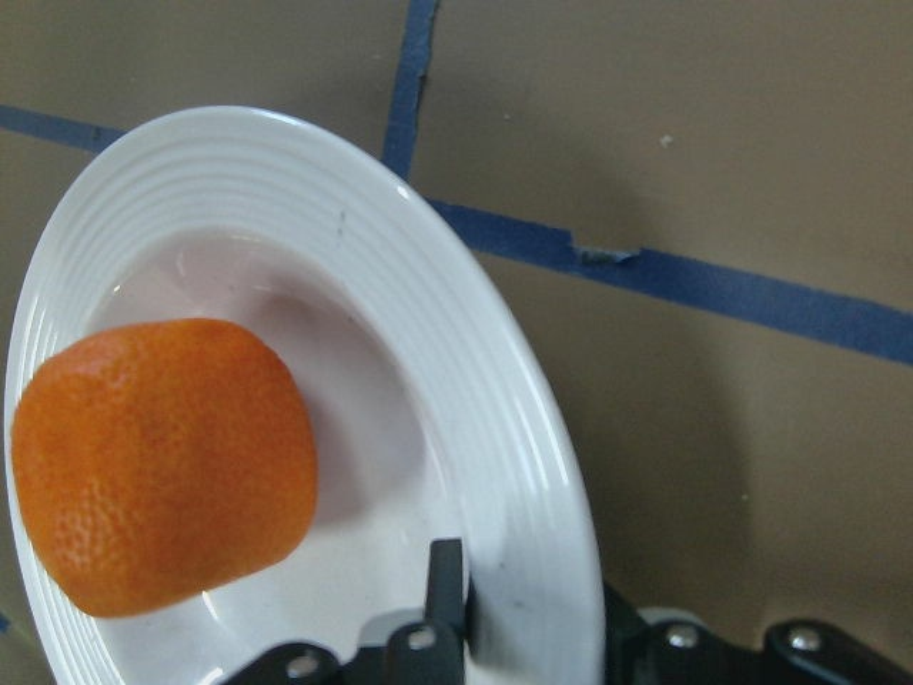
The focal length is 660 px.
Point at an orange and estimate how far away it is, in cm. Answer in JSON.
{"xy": [166, 460], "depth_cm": 14.5}
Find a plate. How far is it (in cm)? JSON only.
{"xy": [243, 214], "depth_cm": 15.7}
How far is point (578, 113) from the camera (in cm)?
14.9
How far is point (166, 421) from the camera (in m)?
0.147
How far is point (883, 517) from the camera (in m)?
0.126
